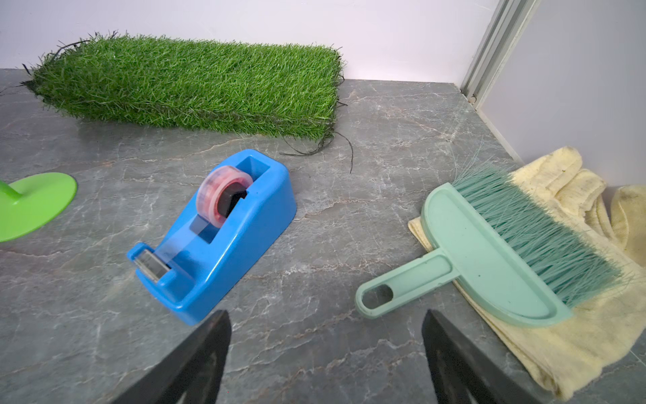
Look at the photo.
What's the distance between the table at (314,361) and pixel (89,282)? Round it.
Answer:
The distance from the table at (314,361) to pixel (89,282) is 7 inches.
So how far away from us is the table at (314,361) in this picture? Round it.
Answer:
The distance between the camera and the table at (314,361) comes out to 6 inches.
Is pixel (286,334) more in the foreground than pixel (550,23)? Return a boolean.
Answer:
true
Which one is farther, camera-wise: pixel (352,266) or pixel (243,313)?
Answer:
Of pixel (352,266) and pixel (243,313), the one sitting further away is pixel (352,266).
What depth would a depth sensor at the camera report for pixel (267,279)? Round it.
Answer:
Pixel (267,279) sits 7 inches from the camera.
